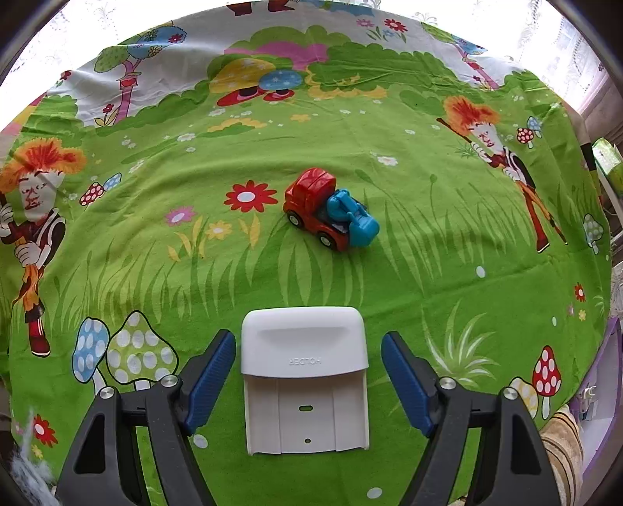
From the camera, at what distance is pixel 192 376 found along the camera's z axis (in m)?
0.08

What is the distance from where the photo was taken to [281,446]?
10.8 centimetres

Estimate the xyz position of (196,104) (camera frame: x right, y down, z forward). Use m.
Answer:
(-0.139, -0.207, 0.225)

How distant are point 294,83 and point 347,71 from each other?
0.264ft

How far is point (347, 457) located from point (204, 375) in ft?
0.32

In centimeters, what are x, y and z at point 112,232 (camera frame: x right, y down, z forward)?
(-17.2, -3.2, 15.8)

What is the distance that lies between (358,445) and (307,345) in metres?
0.07

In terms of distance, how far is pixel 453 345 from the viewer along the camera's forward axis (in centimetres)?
13.4

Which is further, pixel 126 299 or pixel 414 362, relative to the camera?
pixel 126 299

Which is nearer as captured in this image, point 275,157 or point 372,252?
point 372,252

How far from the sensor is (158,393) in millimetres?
63

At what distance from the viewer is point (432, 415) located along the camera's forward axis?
0.06 meters

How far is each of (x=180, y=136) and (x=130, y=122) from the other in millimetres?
98

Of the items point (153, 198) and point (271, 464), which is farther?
point (153, 198)

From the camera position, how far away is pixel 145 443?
9.7cm

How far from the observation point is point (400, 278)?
0.495ft

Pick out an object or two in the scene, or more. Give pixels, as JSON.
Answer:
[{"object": "white plastic holder", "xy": [305, 380]}]

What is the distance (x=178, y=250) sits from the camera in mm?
154
